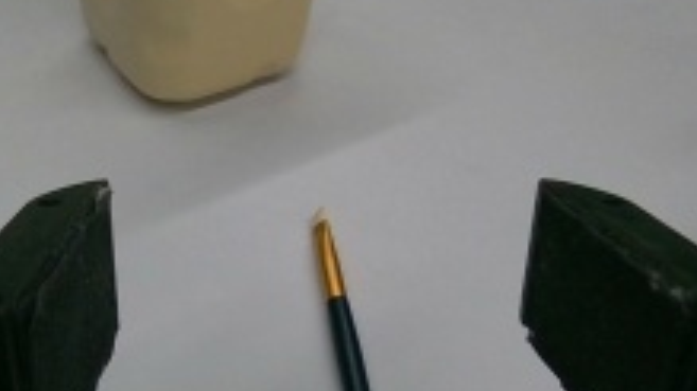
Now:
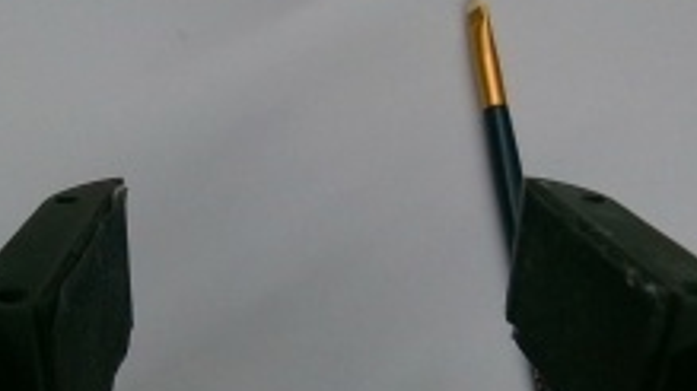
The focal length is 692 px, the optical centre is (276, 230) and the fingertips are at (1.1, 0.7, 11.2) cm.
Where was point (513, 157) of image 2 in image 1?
[353, 339]
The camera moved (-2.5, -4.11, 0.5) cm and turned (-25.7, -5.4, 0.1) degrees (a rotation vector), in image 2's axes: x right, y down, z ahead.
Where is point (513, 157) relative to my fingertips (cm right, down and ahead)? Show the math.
Match in image 1: (353, 339)
Lens distortion: small
Corrected for the turn = (353, 339) rotated by (25.7, 5.4, -0.1) degrees = (425, 21)
Parallax in y = 21 − 157 = -136 px
Pixels from centre = 21 − 230 = -209 px
Depth = (focal length × move down − pixels from centre × move ahead) / parallax = (692 × (-4.11) − (-209) × 0.5) / (-136) = (-2844.12 − (-104.5)) / (-136) = -2739.62 / (-136) = 20.1 cm
Right of the camera = (x − centre x) × depth / focal length = (513 − 276) × 20.1 / 692 = 6.9 cm
Down from the camera = (y − centre y) × depth / focal length = (157 − 230) × 20.1 / 692 = -2.1 cm
Offset = (right, down, depth) − fingertips = (6.9, -2.1, 20.1) − (1.1, 0.7, 11.2) = (5.8, -2.8, 8.9) cm
Would closing now pinch that exact spot? no
